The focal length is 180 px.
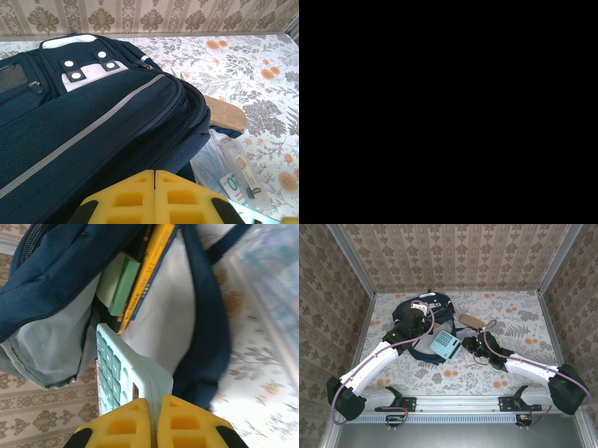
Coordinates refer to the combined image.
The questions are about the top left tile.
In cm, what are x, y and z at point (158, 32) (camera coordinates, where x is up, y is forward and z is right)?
(24.9, 56.4, 2.2)

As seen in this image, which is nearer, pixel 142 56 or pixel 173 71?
pixel 142 56

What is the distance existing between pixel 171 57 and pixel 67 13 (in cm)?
28.5

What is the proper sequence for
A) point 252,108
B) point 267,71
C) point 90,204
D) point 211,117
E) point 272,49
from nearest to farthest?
point 90,204 → point 211,117 → point 252,108 → point 267,71 → point 272,49

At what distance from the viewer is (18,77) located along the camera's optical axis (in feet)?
1.01

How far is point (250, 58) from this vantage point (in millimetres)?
552

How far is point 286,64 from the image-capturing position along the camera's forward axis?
0.57 m

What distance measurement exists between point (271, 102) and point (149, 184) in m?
0.51

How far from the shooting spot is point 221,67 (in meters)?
0.51

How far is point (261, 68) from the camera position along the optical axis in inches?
21.17

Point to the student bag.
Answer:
[94, 126]

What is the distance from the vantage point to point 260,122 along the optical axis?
435mm

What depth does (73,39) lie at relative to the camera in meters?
0.37

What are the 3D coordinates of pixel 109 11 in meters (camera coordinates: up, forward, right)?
(0.263, 0.471, -0.110)

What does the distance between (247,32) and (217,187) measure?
0.57 metres

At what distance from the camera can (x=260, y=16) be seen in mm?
611

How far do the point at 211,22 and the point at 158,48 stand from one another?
0.22 metres

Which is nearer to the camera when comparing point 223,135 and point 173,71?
point 223,135
